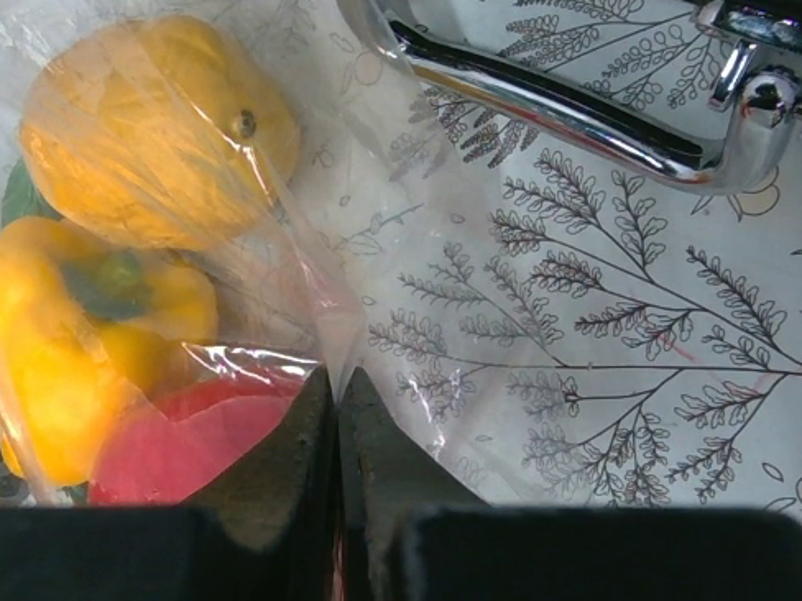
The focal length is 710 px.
Input: How wide is the fruit seen at [160, 133], so I know how far to open the claw?
[A] 6.5 cm [B] 11.1 cm [C] 18.7 cm [D] 3.9 cm
Output: A
Input: So how far is the fruit seen at [160, 133] from the pepper seen at [82, 312]?
[A] 9.0 cm [B] 3.1 cm [C] 1.8 cm [D] 5.3 cm
Output: D
Input: Give the depth of the pepper seen at [82, 312] relative to the camera.
[A] 44.8 cm [B] 68.9 cm [C] 29.2 cm [D] 19.0 cm
Output: D
Input: What's the depth of the fruit seen at [160, 133] in this frame?
[A] 17.6 cm [B] 25.3 cm
Output: A
